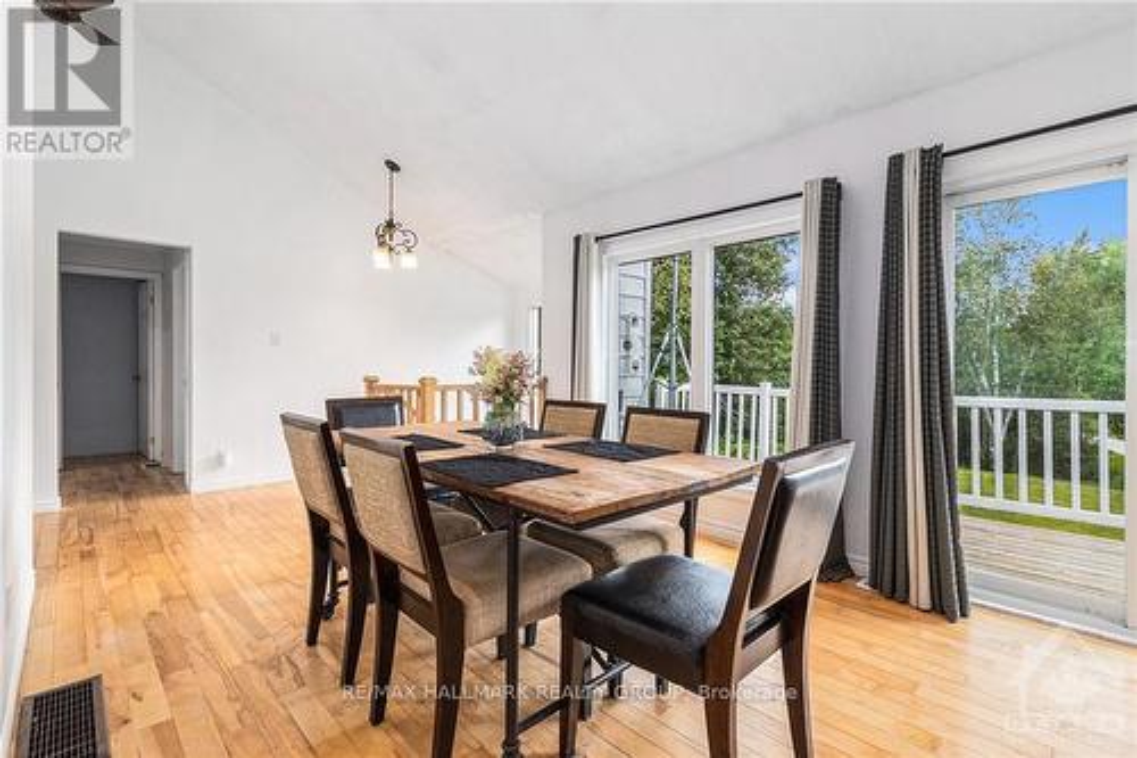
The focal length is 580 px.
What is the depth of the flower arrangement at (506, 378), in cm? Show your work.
Endpoints: (470, 371), (534, 371)
Physical span ≈ 25.7 cm
Apparent span = 534 - 470 = 64 px
Distance from the camera = focal length × physical span / apparent span = 580 × 25.7 / 64 = 232.9 cm
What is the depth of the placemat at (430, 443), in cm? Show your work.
Endpoints: (395, 437), (461, 447)
Physical span ≈ 29.4 cm
Apparent span = √((461 - 395)² + (447 - 437)²) = 67 px
Distance from the camera = focal length × physical span / apparent span = 580 × 29.4 / 67 = 254.5 cm
